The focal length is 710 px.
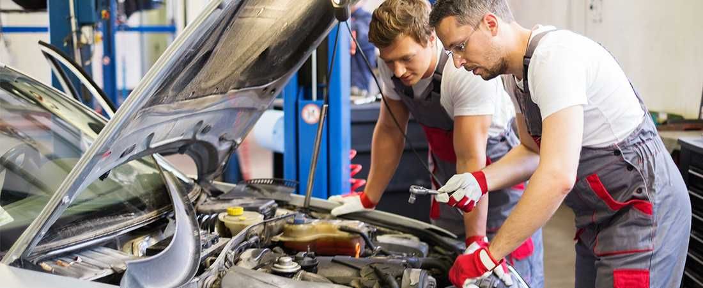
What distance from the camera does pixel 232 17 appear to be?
1.63m

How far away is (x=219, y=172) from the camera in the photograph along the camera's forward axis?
2.57 meters

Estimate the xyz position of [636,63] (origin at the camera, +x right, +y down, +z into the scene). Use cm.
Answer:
(229, -64, 573)

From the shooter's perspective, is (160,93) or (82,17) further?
(82,17)

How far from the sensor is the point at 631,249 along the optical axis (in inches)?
78.1

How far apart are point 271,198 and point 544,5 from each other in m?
5.13

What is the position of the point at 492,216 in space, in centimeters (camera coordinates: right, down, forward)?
(53, 27, 269)

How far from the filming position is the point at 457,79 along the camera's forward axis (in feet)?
7.71

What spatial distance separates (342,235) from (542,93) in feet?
2.45

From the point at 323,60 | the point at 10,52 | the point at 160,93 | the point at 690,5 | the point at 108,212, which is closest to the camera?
the point at 160,93

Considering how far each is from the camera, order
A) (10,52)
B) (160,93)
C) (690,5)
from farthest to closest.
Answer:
1. (10,52)
2. (690,5)
3. (160,93)

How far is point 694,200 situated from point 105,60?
4699 millimetres

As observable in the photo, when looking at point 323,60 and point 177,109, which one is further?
point 323,60

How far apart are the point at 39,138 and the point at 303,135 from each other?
6.93 ft

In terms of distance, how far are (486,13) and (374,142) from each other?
1.17 metres

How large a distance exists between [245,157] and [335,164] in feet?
11.2

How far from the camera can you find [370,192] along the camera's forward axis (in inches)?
109

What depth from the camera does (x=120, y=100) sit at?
671 cm

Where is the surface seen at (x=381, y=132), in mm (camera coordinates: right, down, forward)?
(122, -47, 2867)

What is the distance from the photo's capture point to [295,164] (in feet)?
13.6

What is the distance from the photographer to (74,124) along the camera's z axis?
2203 millimetres

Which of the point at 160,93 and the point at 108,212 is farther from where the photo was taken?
the point at 108,212

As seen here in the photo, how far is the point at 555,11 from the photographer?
22.4 feet
